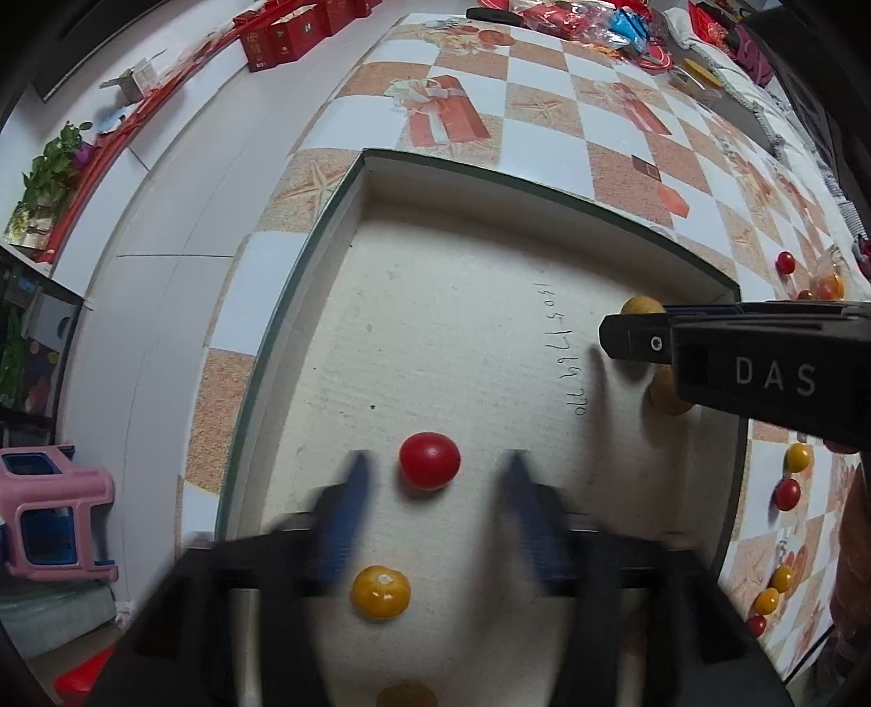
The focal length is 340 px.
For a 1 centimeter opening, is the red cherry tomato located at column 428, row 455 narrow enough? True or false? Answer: False
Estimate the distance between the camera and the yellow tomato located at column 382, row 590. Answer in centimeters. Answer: Estimated at 9.9 centimeters.
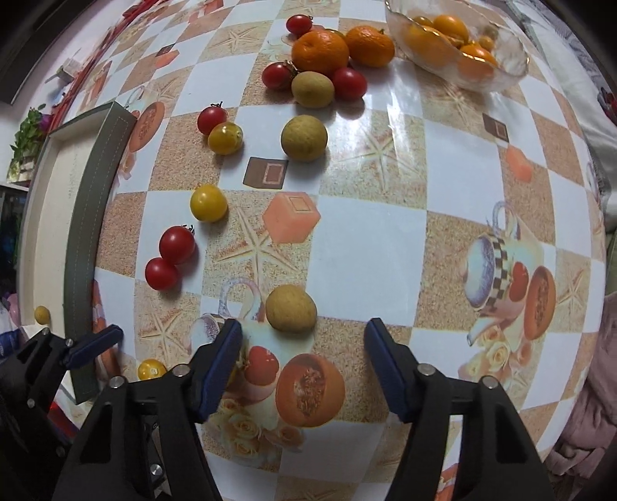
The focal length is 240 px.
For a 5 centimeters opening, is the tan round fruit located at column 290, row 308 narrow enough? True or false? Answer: True
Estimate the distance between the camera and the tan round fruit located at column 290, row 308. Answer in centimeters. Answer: Estimated at 10.6 centimeters.
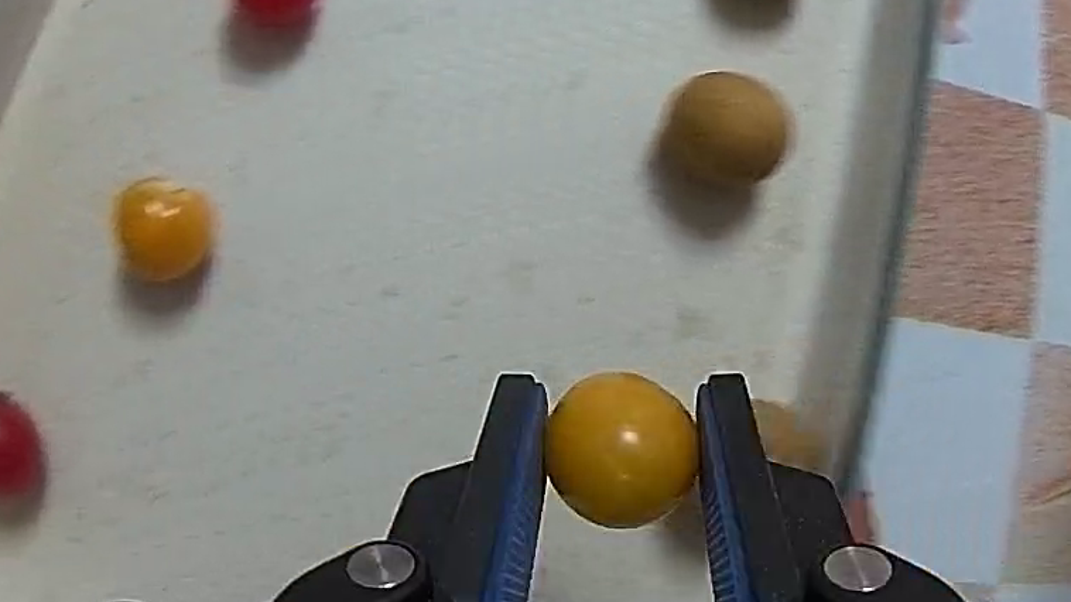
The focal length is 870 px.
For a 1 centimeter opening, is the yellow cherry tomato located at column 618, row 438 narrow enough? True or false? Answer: False
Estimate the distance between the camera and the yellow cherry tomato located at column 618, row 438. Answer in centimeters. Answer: Estimated at 10.8 centimeters.
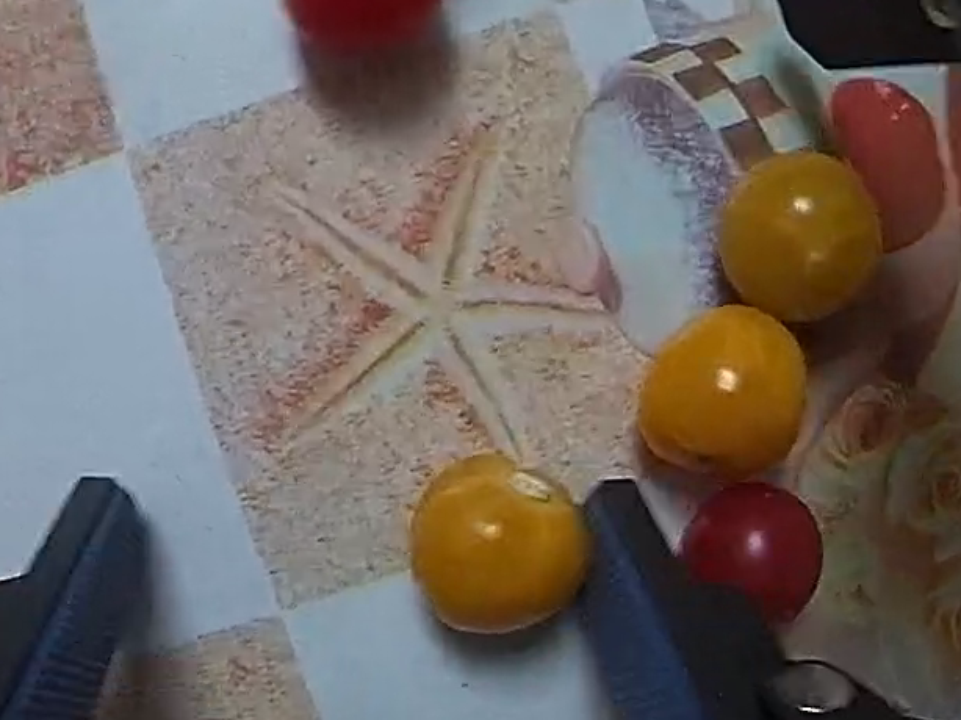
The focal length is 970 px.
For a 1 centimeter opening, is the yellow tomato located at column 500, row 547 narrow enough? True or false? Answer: False
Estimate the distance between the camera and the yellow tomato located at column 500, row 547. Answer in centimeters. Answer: Estimated at 10.5 centimeters.
